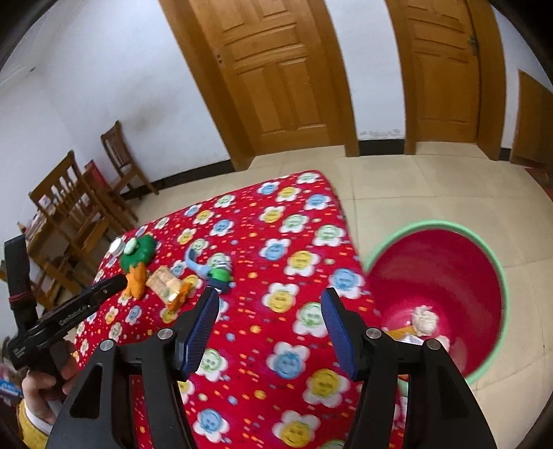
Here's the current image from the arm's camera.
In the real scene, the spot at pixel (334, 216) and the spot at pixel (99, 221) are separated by 149.7 cm, point to point.
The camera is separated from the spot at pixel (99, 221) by 109.7 cm.
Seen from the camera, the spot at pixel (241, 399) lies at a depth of 16.4 cm.
